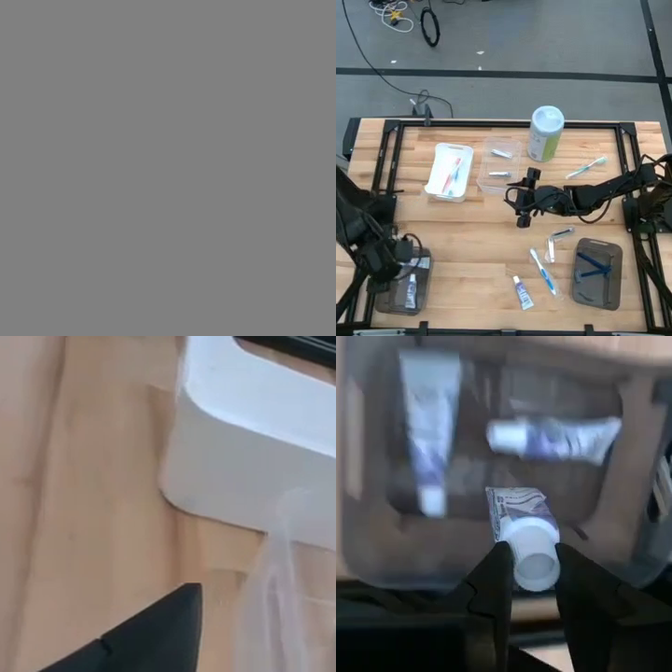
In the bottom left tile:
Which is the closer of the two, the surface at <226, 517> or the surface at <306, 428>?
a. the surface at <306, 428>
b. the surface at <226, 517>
b

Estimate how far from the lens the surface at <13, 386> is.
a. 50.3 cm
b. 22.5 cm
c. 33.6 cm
c

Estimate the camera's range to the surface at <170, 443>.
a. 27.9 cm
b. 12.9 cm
a

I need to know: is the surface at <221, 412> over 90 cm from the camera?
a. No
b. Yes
a

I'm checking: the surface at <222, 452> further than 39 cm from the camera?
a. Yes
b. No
b

